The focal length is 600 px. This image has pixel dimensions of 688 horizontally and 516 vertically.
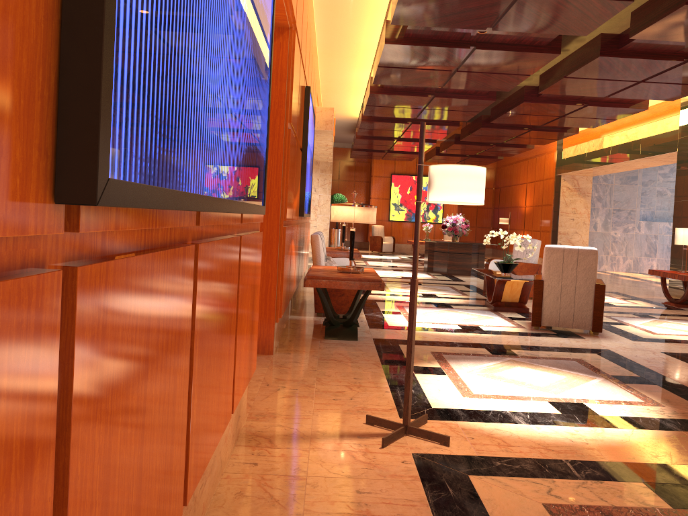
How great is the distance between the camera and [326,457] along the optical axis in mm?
2809

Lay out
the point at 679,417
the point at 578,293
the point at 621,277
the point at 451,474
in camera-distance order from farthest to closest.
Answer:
the point at 621,277 > the point at 578,293 > the point at 679,417 > the point at 451,474

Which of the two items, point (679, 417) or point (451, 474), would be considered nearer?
point (451, 474)

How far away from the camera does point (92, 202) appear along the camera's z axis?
0.79 m

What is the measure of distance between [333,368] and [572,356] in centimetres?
231

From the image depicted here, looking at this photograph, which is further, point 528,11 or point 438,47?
point 438,47

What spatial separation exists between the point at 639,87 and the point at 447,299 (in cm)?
419

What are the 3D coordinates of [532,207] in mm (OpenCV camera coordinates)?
(6163, -858, 19468)

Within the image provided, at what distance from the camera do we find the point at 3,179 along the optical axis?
2.19ft

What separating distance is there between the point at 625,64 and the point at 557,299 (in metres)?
3.29

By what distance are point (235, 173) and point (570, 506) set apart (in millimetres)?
1905

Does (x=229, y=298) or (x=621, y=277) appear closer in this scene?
(x=229, y=298)

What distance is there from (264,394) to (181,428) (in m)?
2.24

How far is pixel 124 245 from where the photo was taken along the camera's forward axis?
1.13 m

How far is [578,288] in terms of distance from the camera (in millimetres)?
6467

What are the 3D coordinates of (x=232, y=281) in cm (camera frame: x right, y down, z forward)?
(-43, 18, 229)

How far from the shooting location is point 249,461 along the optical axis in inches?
107

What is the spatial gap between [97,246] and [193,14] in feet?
1.87

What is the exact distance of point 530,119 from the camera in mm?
11724

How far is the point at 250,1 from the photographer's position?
206 cm

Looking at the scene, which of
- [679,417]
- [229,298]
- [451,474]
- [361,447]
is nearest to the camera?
[229,298]

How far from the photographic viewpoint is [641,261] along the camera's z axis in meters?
17.5

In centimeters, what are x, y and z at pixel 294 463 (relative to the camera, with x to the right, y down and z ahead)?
(-23, 105, 273)
